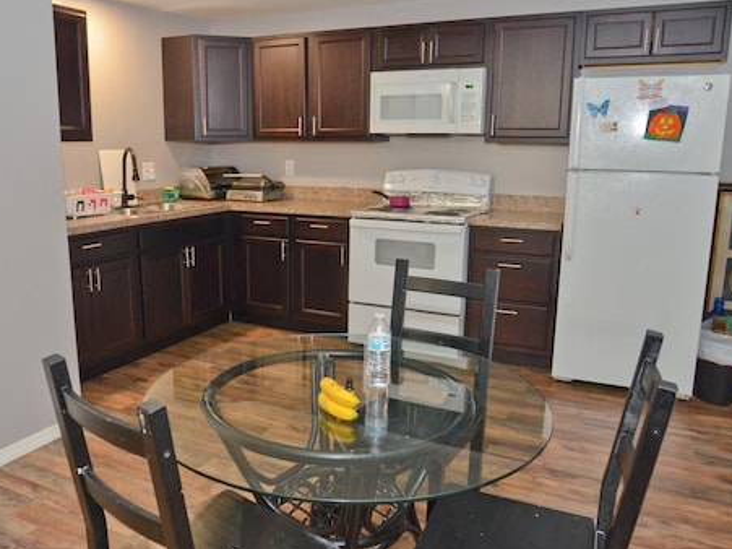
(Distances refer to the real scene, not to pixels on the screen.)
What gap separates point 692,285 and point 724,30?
1.40 m

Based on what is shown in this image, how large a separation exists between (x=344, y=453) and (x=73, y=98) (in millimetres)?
3192

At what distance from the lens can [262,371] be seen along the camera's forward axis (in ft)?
7.02

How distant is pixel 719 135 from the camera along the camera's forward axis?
3314 millimetres

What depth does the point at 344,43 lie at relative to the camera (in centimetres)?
438

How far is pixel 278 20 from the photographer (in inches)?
191

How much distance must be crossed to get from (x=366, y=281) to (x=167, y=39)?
2262 mm

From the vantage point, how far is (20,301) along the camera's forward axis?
8.75 feet

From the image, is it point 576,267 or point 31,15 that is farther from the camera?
point 576,267

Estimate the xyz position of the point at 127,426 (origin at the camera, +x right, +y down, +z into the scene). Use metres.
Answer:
(-0.42, 0.26, 1.10)

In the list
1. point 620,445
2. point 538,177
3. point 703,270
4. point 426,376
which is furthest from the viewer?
point 538,177

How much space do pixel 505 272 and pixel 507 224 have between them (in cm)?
28

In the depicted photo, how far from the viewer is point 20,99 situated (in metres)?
2.59

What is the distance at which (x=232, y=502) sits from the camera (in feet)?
5.33

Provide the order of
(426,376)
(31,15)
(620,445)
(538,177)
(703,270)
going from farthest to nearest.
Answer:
(538,177) > (703,270) > (31,15) > (426,376) > (620,445)

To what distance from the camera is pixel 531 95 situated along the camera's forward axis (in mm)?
4014

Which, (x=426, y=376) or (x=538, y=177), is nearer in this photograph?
(x=426, y=376)

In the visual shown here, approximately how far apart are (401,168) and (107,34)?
7.15 ft

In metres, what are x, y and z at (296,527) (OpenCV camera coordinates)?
(-0.17, 0.61, 1.55)

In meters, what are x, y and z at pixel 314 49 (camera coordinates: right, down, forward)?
(-0.36, -1.55, 4.48)

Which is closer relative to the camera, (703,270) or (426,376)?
(426,376)

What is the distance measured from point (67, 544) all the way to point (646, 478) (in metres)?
1.86

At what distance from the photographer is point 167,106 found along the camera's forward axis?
465 centimetres
